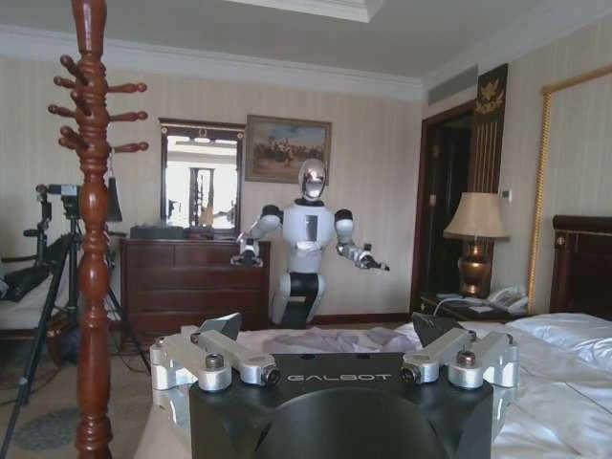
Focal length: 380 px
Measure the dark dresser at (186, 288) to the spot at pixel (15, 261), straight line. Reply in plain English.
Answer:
The distance is about 1.47 m.
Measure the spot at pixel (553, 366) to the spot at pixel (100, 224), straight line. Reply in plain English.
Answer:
The distance is about 1.60 m.
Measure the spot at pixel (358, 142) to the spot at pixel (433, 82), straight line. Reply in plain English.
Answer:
The distance is about 0.91 m.
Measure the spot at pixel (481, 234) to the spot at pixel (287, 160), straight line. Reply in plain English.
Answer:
The distance is about 1.88 m.
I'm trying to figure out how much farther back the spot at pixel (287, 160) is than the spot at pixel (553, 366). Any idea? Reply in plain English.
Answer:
by 2.26 m
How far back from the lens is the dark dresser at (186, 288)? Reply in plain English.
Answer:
The depth is 3.04 m.
